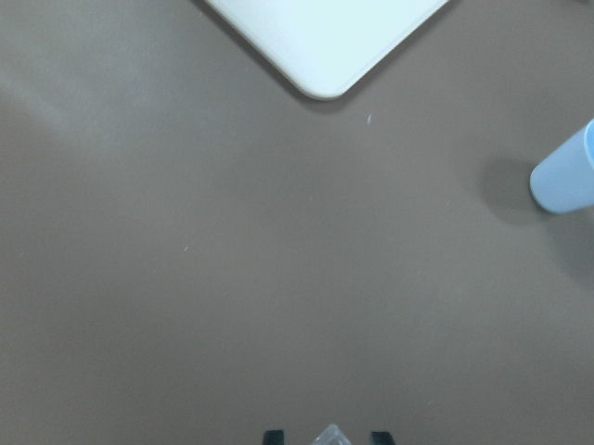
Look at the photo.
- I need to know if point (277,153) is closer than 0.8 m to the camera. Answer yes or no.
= Yes.
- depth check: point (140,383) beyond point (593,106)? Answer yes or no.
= No.
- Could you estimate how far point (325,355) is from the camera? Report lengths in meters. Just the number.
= 0.349
